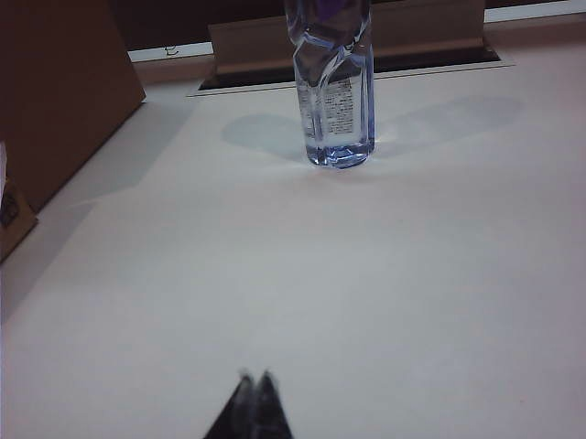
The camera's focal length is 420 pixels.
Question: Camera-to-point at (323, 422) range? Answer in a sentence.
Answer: Relative to the camera, the point at (323, 422) sits at a depth of 7.7 in.

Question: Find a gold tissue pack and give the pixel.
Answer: This image doesn't seem to have a gold tissue pack in it.

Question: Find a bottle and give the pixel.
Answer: (334, 96)

